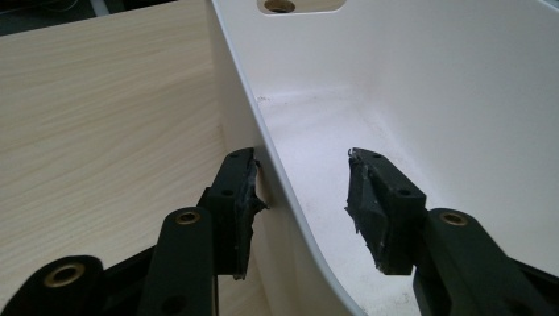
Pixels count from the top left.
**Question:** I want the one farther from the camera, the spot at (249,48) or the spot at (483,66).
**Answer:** spot at (249,48)

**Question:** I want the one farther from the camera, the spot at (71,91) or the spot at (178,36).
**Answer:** spot at (178,36)

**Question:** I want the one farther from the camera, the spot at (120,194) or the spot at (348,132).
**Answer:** spot at (348,132)

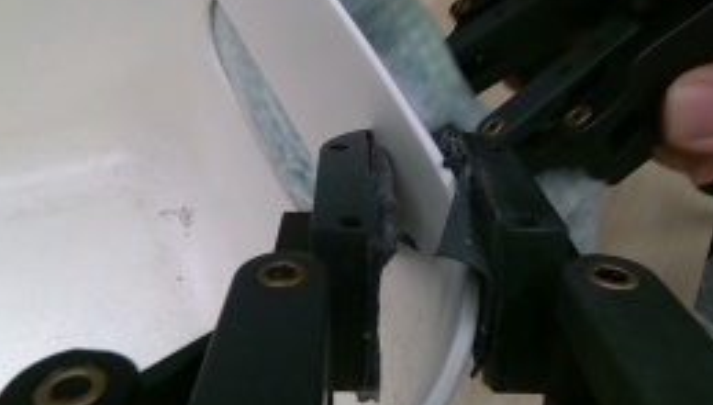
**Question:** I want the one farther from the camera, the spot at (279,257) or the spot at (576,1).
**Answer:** spot at (576,1)

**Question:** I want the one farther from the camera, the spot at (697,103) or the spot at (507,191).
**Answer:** spot at (697,103)

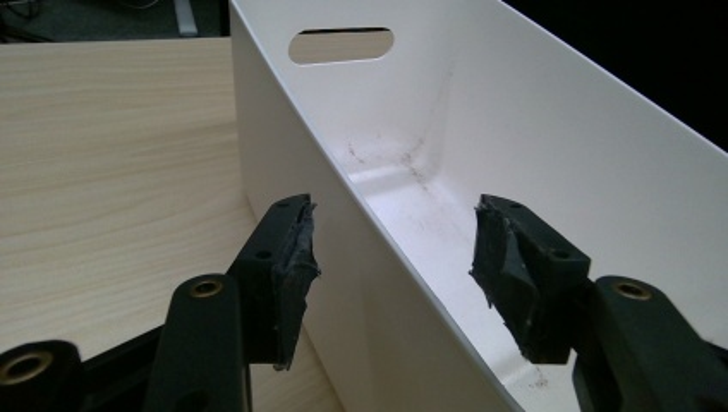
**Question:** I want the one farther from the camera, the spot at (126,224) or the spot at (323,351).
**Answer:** spot at (126,224)

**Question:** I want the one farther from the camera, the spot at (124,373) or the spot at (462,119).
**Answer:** spot at (462,119)

